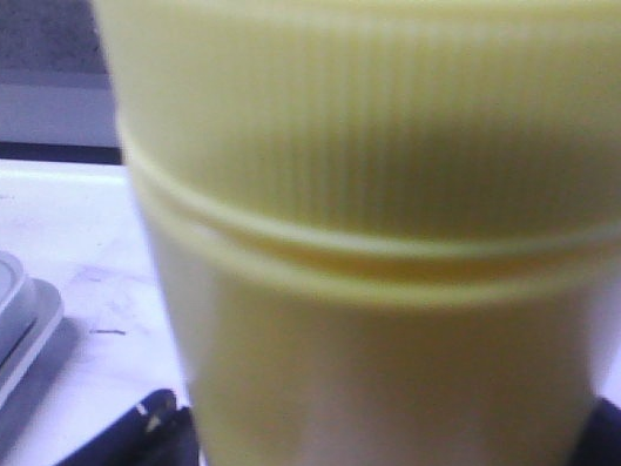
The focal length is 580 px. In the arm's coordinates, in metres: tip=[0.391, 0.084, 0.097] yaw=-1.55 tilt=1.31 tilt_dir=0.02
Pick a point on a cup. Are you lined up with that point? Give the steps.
Cup: pixel (411, 204)
Going straight down, the gripper lands at: (369, 427)
Offset right in the image ≈ 0.006 m
Offset up in the image ≈ 0.007 m
Image right, in the arm's axes = (cos(yaw), sin(yaw)) = (cos(-1.55), sin(-1.55)) = (0.021, -1.000)
Image up, in the arm's axes = (-sin(yaw), cos(yaw)) = (1.000, 0.021)
Move = offset right · image right + offset up · image up = 0.006 · (0.021, -1.000) + 0.007 · (1.000, 0.021) = (0.007, -0.006) m
Goal = tip + move = (0.391, 0.084) + (0.007, -0.006) = (0.398, 0.078) m
Length of the move = √(0.007² + (-0.006)²) = 0.009 m
Lined up (within 0.02 m)? 0.009 < 0.02, so yes
